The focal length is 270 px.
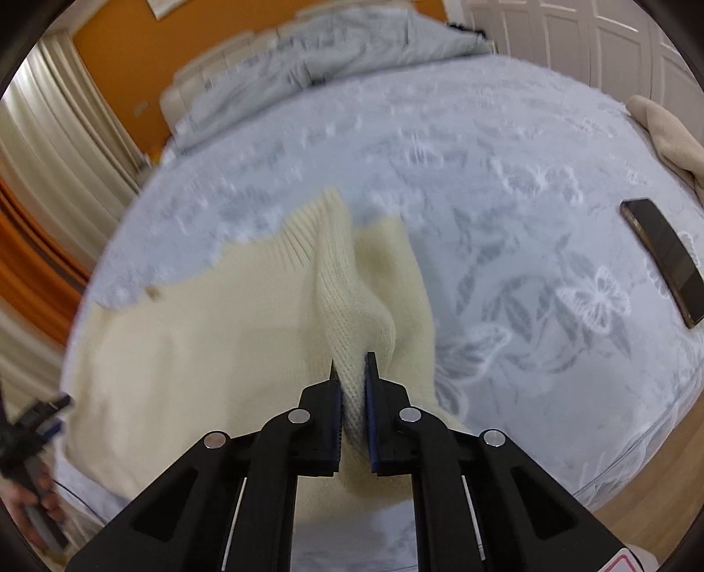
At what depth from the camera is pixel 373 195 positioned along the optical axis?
0.920ft

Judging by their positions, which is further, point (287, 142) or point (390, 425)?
point (287, 142)

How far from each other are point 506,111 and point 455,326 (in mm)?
414

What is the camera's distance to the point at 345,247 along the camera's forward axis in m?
0.181

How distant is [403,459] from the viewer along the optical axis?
0.066 meters

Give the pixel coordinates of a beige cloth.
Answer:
(669, 136)

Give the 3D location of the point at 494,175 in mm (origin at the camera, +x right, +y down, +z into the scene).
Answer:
(153, -132, 246)

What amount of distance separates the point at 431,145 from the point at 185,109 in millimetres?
1779

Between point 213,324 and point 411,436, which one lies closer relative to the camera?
point 411,436

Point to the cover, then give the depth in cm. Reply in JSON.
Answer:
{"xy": [528, 198], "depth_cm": 21.6}

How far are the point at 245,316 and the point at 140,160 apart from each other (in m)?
2.401

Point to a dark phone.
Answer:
[664,259]

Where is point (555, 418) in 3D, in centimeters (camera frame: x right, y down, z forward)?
(12.3, 7.3, 12.0)

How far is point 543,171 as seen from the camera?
0.755ft

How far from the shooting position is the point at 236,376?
0.647 feet

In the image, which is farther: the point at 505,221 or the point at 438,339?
the point at 505,221

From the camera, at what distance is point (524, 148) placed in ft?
0.857

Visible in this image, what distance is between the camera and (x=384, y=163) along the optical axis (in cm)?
31.2

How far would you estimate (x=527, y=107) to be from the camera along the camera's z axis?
1.072ft

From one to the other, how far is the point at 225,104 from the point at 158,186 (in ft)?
1.446
